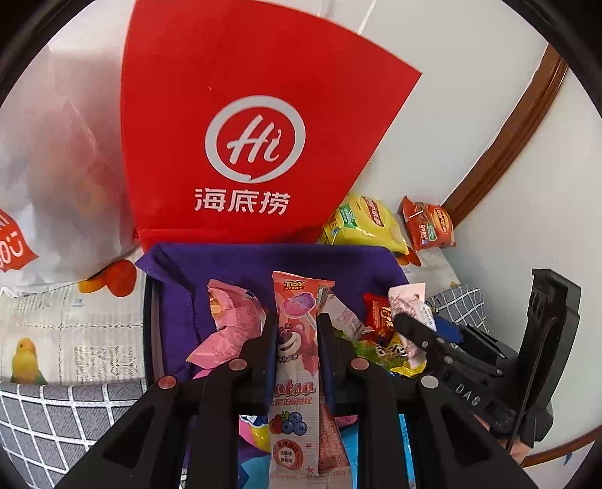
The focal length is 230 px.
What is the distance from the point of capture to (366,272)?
33.0 cm

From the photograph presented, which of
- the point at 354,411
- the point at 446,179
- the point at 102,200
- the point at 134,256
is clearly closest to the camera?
the point at 354,411

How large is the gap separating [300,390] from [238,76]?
0.188 m

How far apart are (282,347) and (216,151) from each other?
156mm

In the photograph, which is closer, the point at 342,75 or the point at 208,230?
the point at 342,75

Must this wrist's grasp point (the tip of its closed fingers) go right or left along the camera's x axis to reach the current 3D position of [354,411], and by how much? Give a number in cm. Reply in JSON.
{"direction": "right", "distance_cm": 1.9}

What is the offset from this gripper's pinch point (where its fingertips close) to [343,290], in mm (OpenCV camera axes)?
(62, 4, 170)

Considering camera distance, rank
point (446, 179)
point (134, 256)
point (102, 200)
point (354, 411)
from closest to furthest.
1. point (354, 411)
2. point (102, 200)
3. point (134, 256)
4. point (446, 179)

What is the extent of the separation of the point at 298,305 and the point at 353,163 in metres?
0.161

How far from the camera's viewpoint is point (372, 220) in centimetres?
36.5

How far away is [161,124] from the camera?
0.413 feet

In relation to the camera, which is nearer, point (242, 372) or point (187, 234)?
point (242, 372)

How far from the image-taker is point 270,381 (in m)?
0.077

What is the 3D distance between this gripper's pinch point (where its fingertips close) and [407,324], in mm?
104

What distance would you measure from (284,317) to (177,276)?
0.162 metres

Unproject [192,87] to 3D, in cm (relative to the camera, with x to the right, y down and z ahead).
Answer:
(-7.1, -11.9, 11.2)

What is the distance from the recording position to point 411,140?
33.6 cm

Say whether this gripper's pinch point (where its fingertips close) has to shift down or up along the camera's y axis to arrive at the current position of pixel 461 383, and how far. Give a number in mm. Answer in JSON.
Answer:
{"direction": "down", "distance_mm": 43}

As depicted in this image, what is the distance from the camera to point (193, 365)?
17.8 centimetres

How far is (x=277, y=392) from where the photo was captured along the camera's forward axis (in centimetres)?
8.7

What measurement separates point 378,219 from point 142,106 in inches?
14.51

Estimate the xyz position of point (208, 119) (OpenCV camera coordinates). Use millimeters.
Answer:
(-66, -105, 139)

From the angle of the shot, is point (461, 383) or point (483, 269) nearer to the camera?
point (461, 383)

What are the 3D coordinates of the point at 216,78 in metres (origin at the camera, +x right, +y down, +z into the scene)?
(-0.054, -0.124, 0.113)

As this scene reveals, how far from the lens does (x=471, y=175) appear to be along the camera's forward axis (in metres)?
0.449

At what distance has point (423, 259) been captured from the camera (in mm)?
442

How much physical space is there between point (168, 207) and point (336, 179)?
0.169 meters
